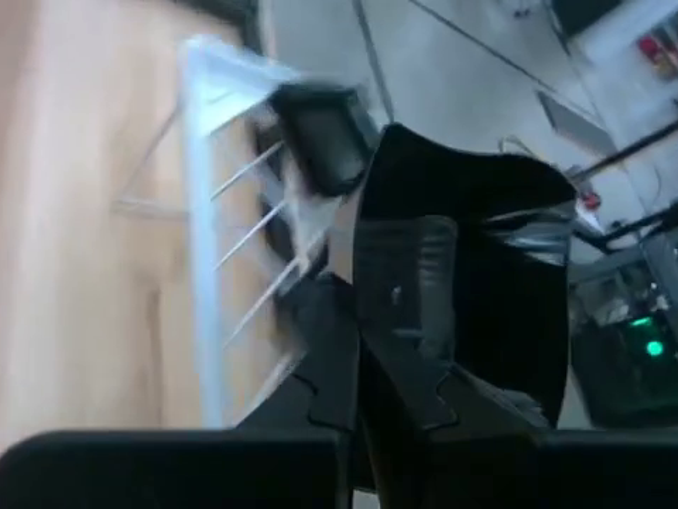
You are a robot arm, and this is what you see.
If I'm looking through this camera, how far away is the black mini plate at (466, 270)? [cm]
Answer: 13.3 cm
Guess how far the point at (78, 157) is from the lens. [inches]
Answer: 13.0 in
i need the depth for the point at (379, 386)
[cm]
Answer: 8.1 cm
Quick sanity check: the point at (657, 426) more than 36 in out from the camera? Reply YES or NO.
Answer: YES
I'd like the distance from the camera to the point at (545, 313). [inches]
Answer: 5.3 in
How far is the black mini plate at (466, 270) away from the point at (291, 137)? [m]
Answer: 0.135 m
